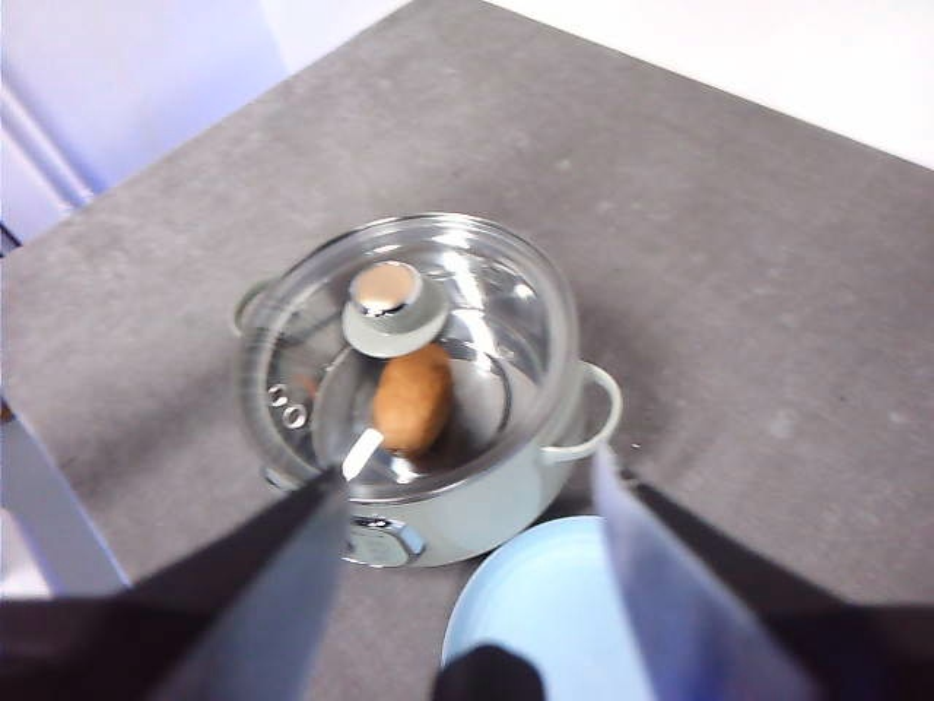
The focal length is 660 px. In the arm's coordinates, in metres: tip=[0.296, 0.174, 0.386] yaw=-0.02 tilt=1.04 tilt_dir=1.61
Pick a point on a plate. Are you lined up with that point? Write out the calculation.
Plate: at (543, 602)
Going straight down, the gripper lands: below the picture
Error right in the picture ≈ 0.017 m
Error up in the picture ≈ 0.084 m
Picture right, in the arm's axes = (cos(yaw), sin(yaw)) = (cos(-0.02), sin(-0.02)) = (1.000, -0.020)
Picture up, in the arm's axes = (-sin(yaw), cos(yaw)) = (0.020, 1.000)
Move = error right × picture right + error up × picture up = 0.017 × (1.000, -0.020) + 0.084 × (0.020, 1.000) = (0.019, 0.084) m
New position = tip + move = (0.296, 0.174) + (0.019, 0.084) = (0.315, 0.258) m
Distance to move = √(0.019² + 0.084²) = 0.086 m
Lined up (within 0.02 m)? 0.086 ≥ 0.02, so no
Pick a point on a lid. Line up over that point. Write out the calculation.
Lid: at (403, 284)
Going straight down, the gripper lands: below the picture
Error right in the picture ≈ -0.061 m
Error up in the picture ≈ 0.217 m
Picture right, in the arm's axes = (cos(yaw), sin(yaw)) = (cos(-0.02), sin(-0.02)) = (1.000, -0.020)
Picture up, in the arm's axes = (-sin(yaw), cos(yaw)) = (0.020, 1.000)
Move = error right × picture right + error up × picture up = -0.061 × (1.000, -0.020) + 0.217 × (0.020, 1.000) = (-0.057, 0.218) m
New position = tip + move = (0.296, 0.174) + (-0.057, 0.218) = (0.239, 0.392) m
Distance to move = √((-0.057)² + 0.218²) = 0.225 m
Lined up before the move (within 0.02 m)? 0.225 ≥ 0.02, so no
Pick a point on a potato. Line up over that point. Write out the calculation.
Potato: at (413, 397)
Going straight down, the gripper lands: below the picture
Error right in the picture ≈ -0.068 m
Error up in the picture ≈ 0.194 m
Picture right, in the arm's axes = (cos(yaw), sin(yaw)) = (cos(-0.02), sin(-0.02)) = (1.000, -0.020)
Picture up, in the arm's axes = (-sin(yaw), cos(yaw)) = (0.020, 1.000)
Move = error right × picture right + error up × picture up = -0.068 × (1.000, -0.020) + 0.194 × (0.020, 1.000) = (-0.064, 0.195) m
New position = tip + move = (0.296, 0.174) + (-0.064, 0.195) = (0.232, 0.369) m
Distance to move = √((-0.064)² + 0.195²) = 0.205 m
Lined up before the move (within 0.02 m)? 0.205 ≥ 0.02, so no
